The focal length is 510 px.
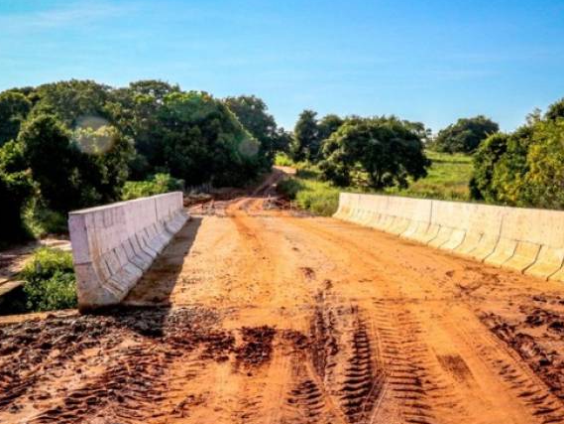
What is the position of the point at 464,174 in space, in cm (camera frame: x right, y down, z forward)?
(2095, -433, 5704)

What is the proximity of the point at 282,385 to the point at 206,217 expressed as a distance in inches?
789

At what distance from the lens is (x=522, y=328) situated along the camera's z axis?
5.54 metres

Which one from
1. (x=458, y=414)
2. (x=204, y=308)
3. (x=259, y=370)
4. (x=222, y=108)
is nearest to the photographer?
(x=458, y=414)

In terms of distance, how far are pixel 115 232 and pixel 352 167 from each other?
1422 inches

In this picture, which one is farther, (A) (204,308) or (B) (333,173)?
(B) (333,173)

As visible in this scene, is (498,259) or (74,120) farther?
(74,120)

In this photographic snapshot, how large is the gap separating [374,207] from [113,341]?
15819 millimetres

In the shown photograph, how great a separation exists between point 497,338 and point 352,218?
17451mm

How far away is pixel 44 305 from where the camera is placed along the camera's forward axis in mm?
8513

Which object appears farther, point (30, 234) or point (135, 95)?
point (135, 95)

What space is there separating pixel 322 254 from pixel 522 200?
1031 cm

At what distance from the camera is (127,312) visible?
21.6 ft

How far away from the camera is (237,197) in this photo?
4705 centimetres

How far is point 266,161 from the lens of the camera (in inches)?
2489

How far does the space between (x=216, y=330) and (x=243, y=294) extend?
1.65m

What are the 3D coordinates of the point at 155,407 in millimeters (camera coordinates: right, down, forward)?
(-949, 1469, 3902)

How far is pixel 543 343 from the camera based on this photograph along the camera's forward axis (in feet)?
16.5

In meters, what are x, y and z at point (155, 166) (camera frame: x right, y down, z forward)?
(-12.57, -4.54, 51.55)

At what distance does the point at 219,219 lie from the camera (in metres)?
22.3

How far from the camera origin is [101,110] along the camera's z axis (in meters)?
45.9

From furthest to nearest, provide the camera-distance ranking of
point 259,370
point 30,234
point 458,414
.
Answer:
1. point 30,234
2. point 259,370
3. point 458,414

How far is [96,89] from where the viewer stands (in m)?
55.5
